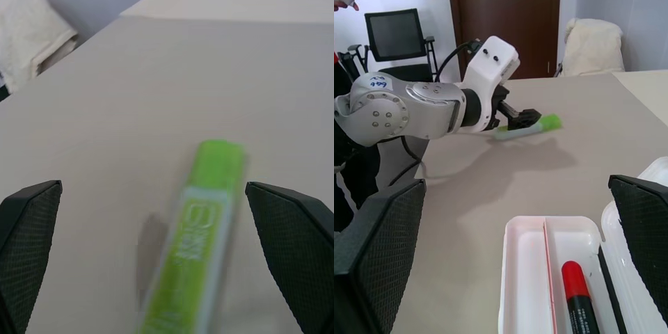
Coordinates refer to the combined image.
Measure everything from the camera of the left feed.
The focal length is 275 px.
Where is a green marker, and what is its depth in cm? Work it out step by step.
Pixel: (197, 241)
Edge pixels: (168, 234), (225, 248)
Apparent size = sqrt((225 - 168)^2 + (248 - 234)^2) = 59 px
Physical size: about 2.7 cm
Distance from the camera = focal length * physical size / apparent size = 275 * 2.7 / 59 = 12.6 cm
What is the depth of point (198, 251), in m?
0.123
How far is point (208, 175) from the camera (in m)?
0.148
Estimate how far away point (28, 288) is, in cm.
7.2
